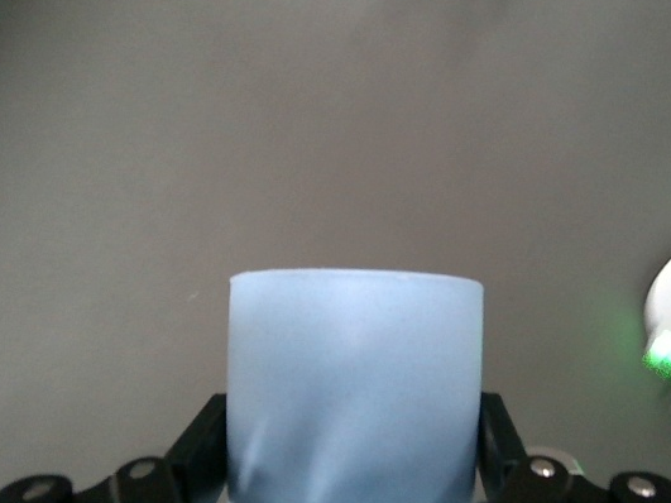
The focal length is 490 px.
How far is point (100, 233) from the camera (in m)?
0.56
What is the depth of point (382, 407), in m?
0.12
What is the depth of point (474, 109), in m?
0.54
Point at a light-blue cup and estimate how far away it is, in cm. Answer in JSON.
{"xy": [354, 388], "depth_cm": 11.4}
